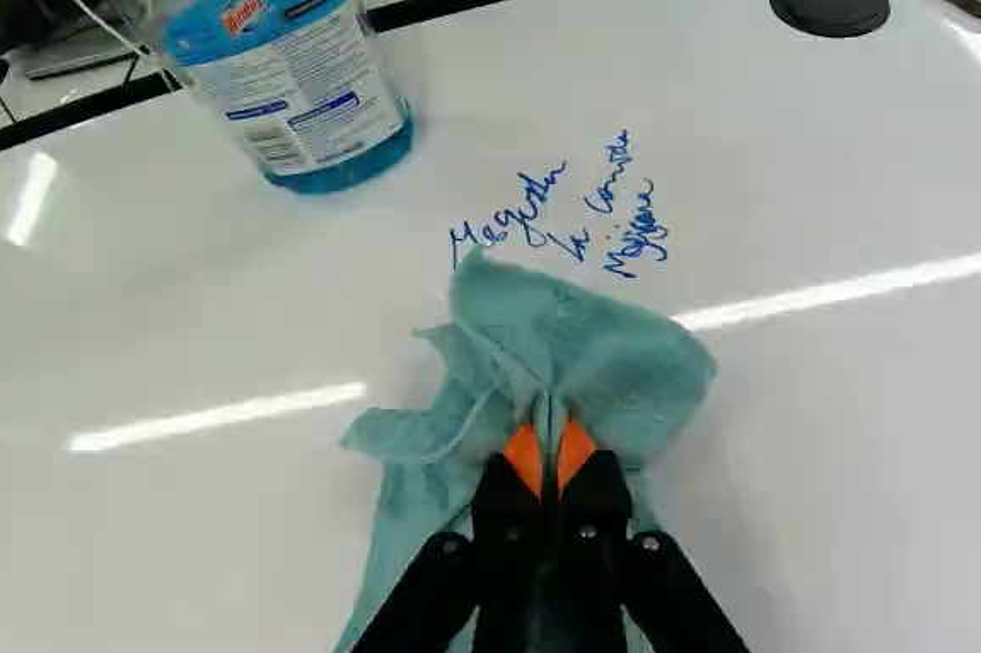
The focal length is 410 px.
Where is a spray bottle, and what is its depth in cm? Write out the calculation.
Location: (301, 91)
Opposite edges: (215, 112), (358, 7)
Span in pixels = √((358 - 215)² + (112 - 7)²) = 177 px
Real span ≈ 10.1 cm
Depth = focal length · real span / span in pixels = 410 · 10.1 / 177 = 23.4 cm
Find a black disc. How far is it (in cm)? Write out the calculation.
Location: (830, 2)
Opposite edges: (770, 3), (889, 3)
Span in pixels = 889 - 770 = 119 px
Real span ≈ 9.2 cm
Depth = focal length · real span / span in pixels = 410 · 9.2 / 119 = 31.7 cm
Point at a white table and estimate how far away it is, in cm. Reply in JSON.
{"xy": [872, 508], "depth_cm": 19.1}
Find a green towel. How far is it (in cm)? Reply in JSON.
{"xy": [582, 346], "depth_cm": 16.4}
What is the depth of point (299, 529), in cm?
21.3
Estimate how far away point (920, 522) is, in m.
0.186
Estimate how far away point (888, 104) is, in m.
0.272
